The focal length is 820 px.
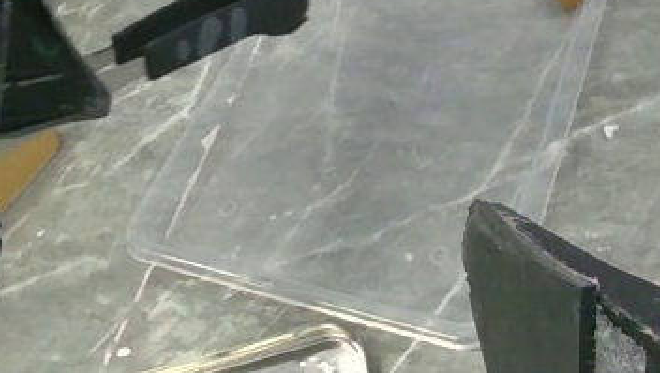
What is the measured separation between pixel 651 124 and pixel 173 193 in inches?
11.95

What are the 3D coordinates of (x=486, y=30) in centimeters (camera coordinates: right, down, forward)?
(10.7, -10.8, 56.5)

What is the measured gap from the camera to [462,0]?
0.59 meters

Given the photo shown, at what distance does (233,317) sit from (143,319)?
0.06 m

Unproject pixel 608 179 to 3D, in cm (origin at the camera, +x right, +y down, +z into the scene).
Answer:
(15.6, -0.5, 47.4)

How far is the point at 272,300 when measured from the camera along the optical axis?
1.582 feet

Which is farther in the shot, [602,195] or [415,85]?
[415,85]

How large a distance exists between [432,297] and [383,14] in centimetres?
23.8

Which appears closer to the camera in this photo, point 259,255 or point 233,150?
point 259,255

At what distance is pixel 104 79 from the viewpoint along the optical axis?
15.80 inches

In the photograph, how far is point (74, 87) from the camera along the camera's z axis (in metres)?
0.37

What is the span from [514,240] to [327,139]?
424 millimetres

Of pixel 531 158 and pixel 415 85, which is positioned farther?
pixel 415 85

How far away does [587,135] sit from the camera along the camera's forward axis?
494 mm

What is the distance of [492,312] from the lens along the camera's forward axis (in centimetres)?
13.6

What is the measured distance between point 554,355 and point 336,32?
0.52 m

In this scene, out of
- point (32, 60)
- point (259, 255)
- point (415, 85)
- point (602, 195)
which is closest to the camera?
point (32, 60)

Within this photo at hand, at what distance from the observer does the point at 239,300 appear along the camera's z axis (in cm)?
48.8

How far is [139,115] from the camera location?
61.0 centimetres

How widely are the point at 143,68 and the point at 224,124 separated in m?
0.17

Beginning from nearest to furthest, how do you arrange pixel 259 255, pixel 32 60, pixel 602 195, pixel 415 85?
pixel 32 60
pixel 602 195
pixel 259 255
pixel 415 85

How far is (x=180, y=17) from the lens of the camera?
0.43 metres

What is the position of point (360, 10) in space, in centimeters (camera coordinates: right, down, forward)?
(2.2, -13.4, 61.2)
